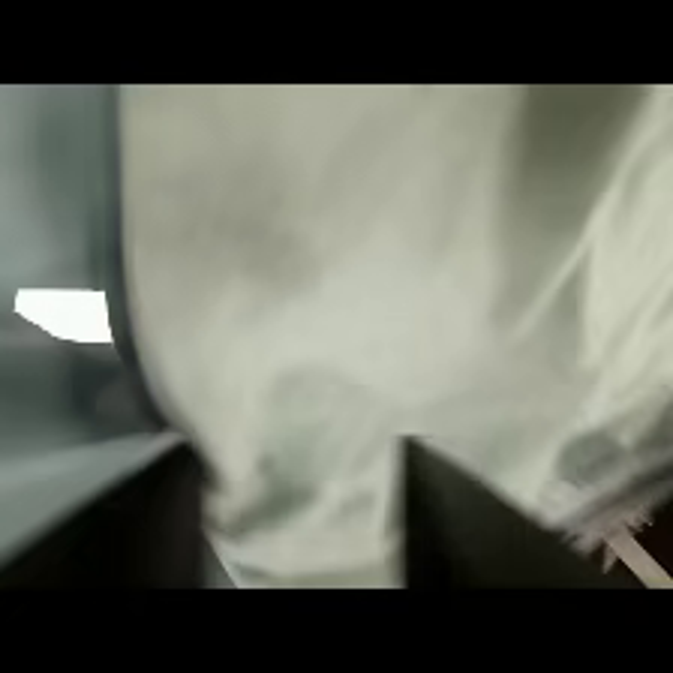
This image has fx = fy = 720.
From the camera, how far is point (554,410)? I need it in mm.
363mm from the camera.

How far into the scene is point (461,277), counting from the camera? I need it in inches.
That's 8.9in.

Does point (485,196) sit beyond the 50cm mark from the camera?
no

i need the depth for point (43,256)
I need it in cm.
Close to 12.9cm.

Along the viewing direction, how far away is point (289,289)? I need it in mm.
I'd say 177mm.

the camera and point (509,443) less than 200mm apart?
no

